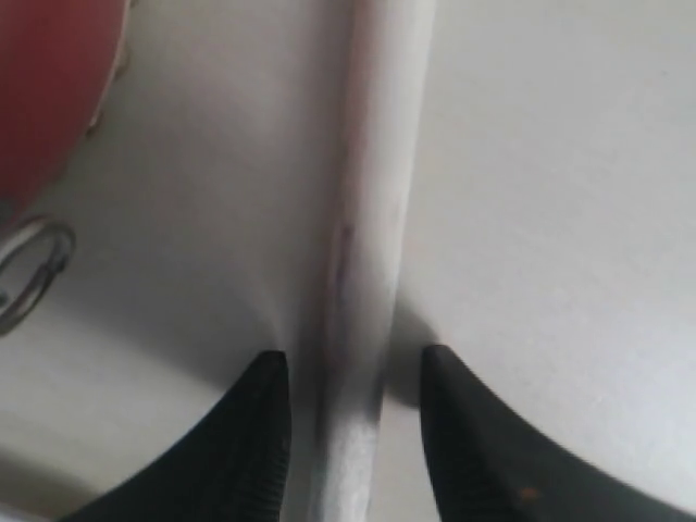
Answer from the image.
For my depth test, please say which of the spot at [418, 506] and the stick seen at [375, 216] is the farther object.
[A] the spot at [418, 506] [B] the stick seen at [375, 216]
A

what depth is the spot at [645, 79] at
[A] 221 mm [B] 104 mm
B

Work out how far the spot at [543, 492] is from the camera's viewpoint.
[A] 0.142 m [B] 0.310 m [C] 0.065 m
C

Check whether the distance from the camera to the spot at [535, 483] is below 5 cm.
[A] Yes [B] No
B

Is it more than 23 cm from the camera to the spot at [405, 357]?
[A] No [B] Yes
A

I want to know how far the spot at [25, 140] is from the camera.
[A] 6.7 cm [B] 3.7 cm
A

